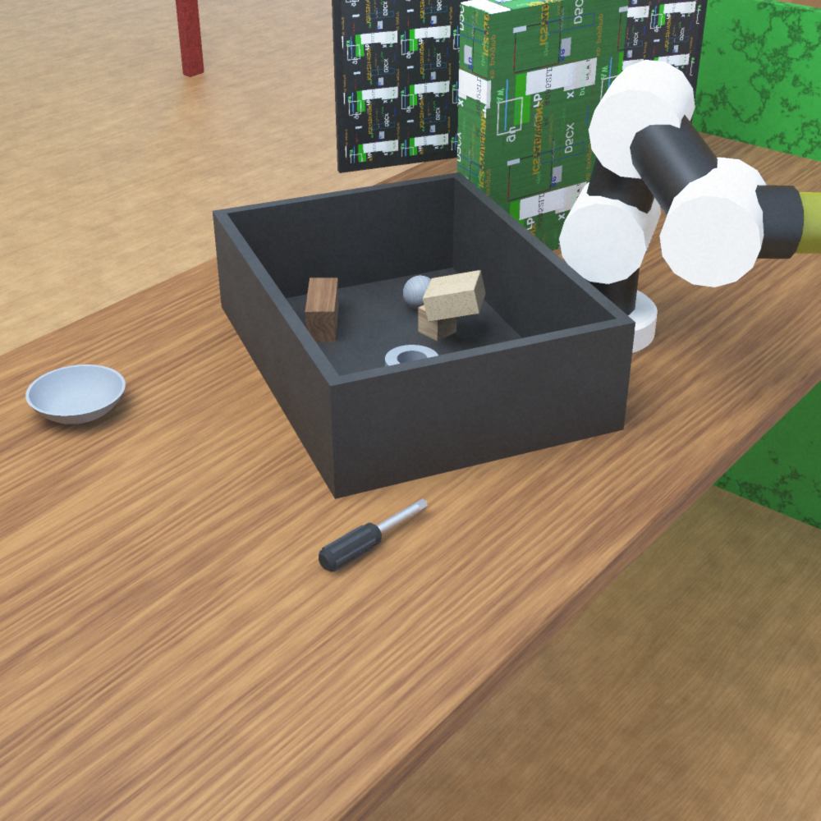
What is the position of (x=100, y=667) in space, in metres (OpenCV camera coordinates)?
(-0.235, 0.195, 0.928)

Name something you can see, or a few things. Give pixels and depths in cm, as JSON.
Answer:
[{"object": "box", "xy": [454, 295], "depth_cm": 128.6}]

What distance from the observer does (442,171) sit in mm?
1771

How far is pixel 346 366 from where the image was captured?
4.263 feet

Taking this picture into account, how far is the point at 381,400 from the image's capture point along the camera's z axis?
3.514ft

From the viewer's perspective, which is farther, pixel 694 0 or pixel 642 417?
pixel 694 0

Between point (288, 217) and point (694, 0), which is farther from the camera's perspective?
point (694, 0)

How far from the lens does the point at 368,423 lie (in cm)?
107.8

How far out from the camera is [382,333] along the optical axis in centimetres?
135.9

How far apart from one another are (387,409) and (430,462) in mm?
81

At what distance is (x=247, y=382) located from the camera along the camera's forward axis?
1.278 m

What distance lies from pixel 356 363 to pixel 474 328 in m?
0.150

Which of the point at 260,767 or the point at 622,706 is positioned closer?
the point at 260,767

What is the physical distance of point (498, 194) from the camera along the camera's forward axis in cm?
145.2

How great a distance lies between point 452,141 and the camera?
1.594m

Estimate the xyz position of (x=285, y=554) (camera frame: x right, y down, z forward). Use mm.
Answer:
(-107, 123, 1041)

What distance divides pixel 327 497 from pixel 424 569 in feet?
0.432

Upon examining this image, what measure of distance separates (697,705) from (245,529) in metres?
0.923
